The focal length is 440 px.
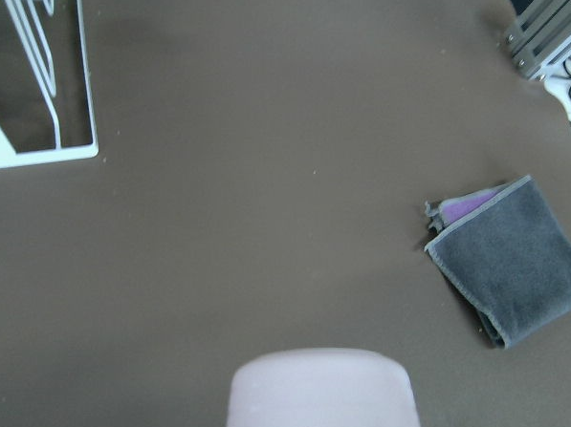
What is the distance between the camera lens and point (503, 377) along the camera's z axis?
356 mm

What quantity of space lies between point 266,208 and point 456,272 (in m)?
0.170

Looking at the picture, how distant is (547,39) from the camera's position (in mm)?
449

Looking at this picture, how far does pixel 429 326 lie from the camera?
0.360 meters

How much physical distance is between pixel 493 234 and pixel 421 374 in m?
0.142

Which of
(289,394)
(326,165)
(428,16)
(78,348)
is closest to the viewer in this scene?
(289,394)

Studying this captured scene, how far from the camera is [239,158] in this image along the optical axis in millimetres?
382

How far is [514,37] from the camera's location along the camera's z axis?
48.8 centimetres

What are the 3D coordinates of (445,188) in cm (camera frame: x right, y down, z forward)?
(14.9, -2.3, 41.3)

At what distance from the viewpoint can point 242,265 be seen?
1.140ft

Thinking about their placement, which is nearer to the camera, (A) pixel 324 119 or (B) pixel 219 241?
(B) pixel 219 241

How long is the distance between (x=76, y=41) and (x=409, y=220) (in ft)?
1.103

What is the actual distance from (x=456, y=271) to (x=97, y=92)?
13.48 inches

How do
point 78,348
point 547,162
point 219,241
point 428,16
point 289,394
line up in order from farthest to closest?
point 428,16, point 547,162, point 219,241, point 78,348, point 289,394

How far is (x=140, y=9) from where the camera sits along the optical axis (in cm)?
42.0

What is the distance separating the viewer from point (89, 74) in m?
0.382

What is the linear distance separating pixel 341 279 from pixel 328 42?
0.809 ft

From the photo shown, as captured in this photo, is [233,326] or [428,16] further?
[428,16]

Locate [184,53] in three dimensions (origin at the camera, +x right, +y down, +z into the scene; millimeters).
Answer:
(-94, -149, 411)

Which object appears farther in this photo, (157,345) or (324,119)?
(324,119)

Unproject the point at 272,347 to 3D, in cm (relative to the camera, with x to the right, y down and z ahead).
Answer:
(-1.0, 10.0, 32.8)

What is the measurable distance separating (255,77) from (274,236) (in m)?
0.158

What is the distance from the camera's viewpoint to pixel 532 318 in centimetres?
36.5
